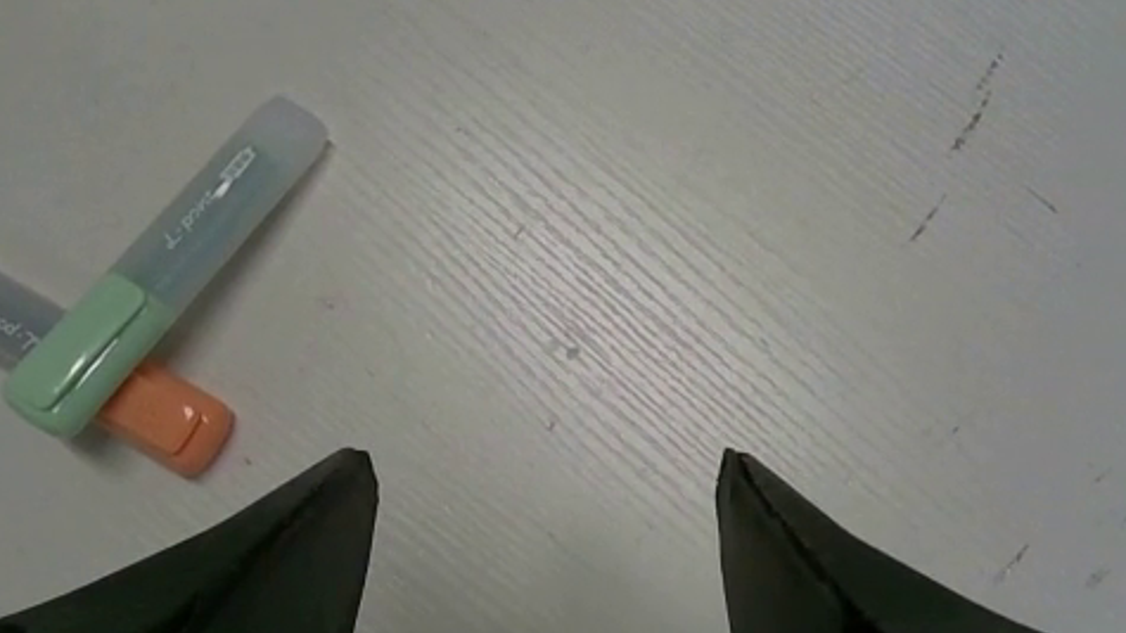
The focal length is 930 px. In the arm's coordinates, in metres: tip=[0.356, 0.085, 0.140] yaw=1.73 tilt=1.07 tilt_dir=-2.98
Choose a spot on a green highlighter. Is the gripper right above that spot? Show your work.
Green highlighter: pixel (58, 387)
Going straight down, the gripper lands at: (563, 507)
Error right in the picture ≈ -0.133 m
Error up in the picture ≈ 0.029 m
Picture right, in the arm's axes = (cos(yaw), sin(yaw)) = (cos(1.73), sin(1.73)) = (-0.159, 0.987)
Picture up, in the arm's axes = (-sin(yaw), cos(yaw)) = (-0.987, -0.159)
Move = error right × picture right + error up × picture up = -0.133 × (-0.159, 0.987) + 0.029 × (-0.987, -0.159) = (-0.007, -0.136) m
New position = tip + move = (0.356, 0.085) + (-0.007, -0.136) = (0.349, -0.051) m
Length of the move = √((-0.007)² + (-0.136)²) = 0.136 m
Lined up (within 0.02 m)? 0.136 ≥ 0.02, so no
